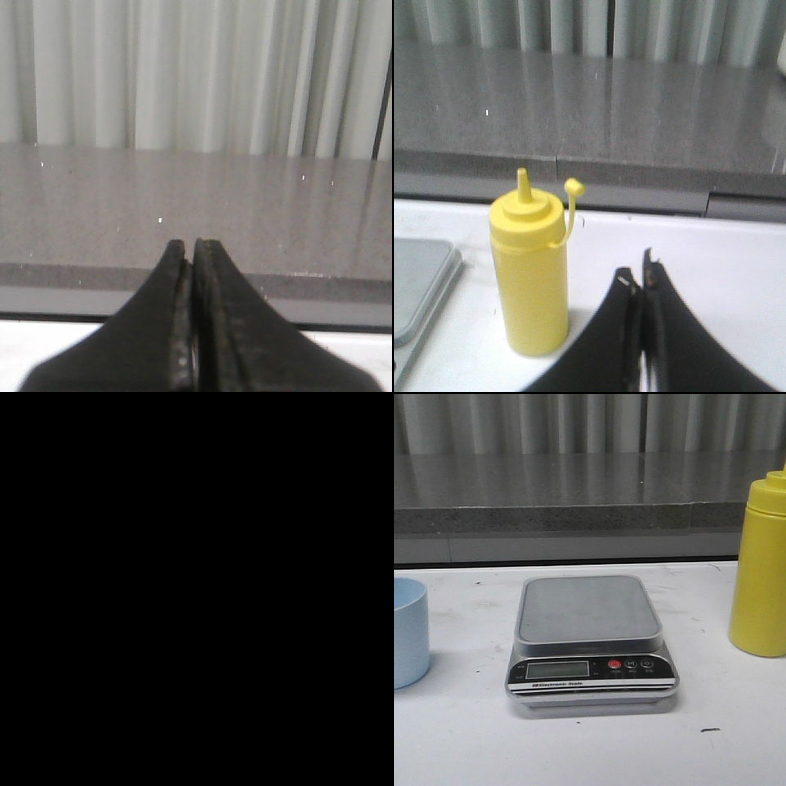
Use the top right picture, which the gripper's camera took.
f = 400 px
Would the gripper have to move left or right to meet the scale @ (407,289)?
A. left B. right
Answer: A. left
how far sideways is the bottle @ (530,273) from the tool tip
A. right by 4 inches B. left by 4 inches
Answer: B. left by 4 inches
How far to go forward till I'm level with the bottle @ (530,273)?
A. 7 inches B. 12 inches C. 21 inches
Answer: A. 7 inches
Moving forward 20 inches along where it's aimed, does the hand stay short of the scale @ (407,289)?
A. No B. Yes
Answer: A. No
